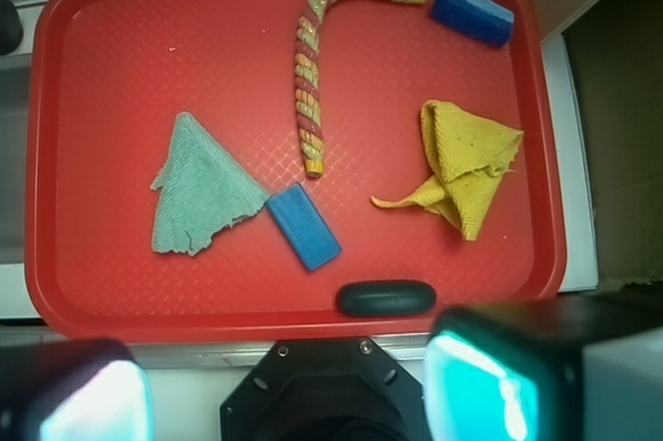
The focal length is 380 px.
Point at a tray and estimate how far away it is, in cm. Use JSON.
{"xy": [102, 118], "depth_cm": 29.5}
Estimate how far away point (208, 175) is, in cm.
28.1
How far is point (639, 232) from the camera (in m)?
0.262
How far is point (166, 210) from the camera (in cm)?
27.9
